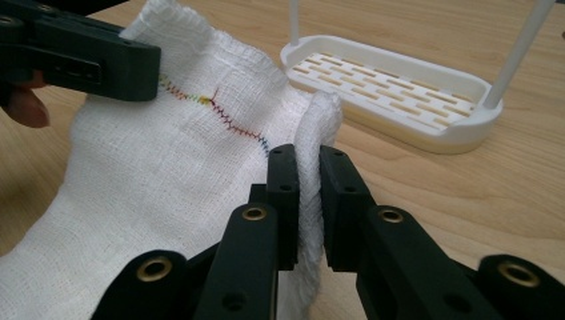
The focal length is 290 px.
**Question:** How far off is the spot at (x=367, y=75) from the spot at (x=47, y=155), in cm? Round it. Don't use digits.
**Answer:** twenty-six centimetres

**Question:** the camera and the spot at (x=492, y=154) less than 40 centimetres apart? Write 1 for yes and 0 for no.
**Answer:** 1

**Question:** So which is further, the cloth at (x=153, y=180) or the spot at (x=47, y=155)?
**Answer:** the spot at (x=47, y=155)

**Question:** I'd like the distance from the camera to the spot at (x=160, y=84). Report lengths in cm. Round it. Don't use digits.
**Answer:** eleven centimetres

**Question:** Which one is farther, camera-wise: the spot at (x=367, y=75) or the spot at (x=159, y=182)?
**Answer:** the spot at (x=367, y=75)

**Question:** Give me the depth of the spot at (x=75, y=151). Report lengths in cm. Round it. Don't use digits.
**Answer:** thirteen centimetres

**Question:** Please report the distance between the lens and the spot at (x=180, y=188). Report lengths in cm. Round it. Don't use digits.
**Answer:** eleven centimetres

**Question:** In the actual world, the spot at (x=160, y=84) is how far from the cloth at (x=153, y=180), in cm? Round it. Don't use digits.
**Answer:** four centimetres

